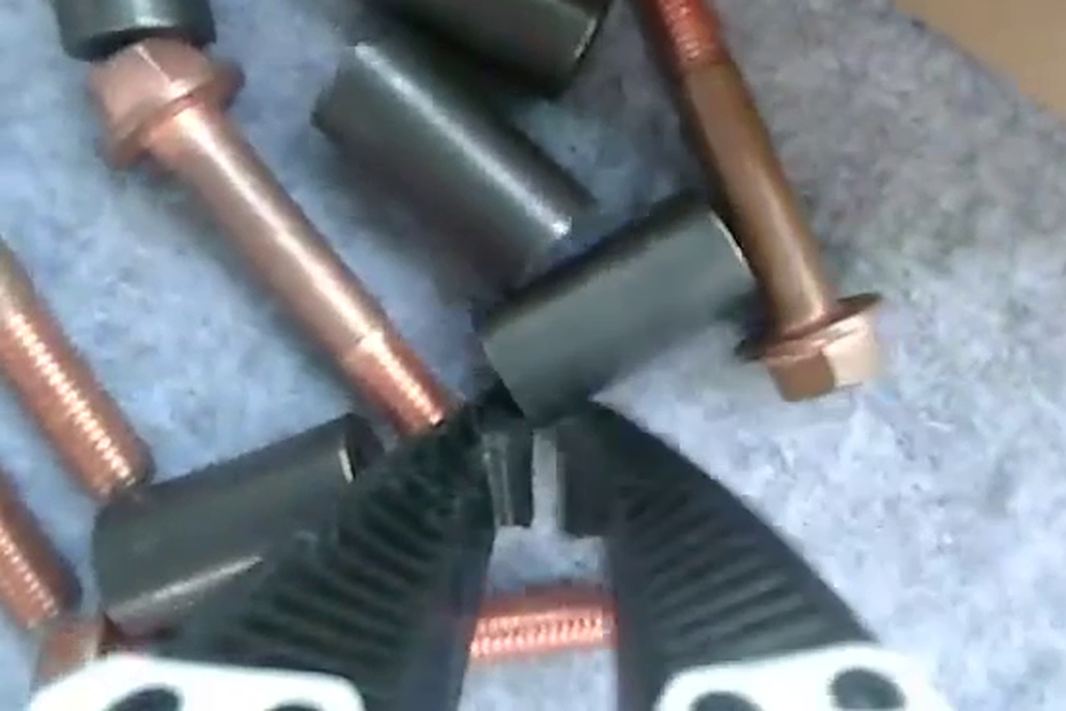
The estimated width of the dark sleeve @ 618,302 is 1.6 cm.
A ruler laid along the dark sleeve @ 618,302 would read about 3.4 cm.
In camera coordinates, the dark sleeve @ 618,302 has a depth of 11.0 cm.
